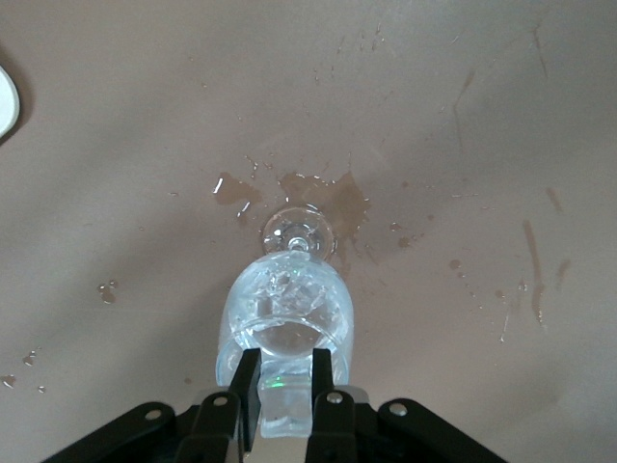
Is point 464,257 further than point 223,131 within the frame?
Yes

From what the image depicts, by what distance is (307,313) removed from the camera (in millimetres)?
188

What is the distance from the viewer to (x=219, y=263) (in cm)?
36.9

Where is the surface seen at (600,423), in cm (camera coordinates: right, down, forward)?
(33.1, 21.8, 42.4)

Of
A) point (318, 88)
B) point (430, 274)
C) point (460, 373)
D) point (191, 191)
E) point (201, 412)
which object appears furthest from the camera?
point (460, 373)

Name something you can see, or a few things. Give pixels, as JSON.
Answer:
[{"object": "clear ice chunk", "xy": [286, 410]}]

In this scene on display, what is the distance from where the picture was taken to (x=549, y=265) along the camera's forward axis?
14.37 inches

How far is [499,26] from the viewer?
0.302 metres

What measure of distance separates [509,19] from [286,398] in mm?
331

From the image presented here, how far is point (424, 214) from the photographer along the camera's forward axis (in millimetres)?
351

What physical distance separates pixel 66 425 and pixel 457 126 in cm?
53.8

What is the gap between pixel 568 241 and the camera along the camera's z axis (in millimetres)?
357

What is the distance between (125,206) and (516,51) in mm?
371

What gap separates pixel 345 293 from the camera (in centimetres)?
20.3

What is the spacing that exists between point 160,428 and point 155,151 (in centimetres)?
28.2

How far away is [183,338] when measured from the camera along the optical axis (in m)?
0.396

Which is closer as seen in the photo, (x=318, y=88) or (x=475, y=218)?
(x=318, y=88)

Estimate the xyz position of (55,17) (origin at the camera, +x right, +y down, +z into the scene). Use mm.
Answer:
(-209, -176, 303)
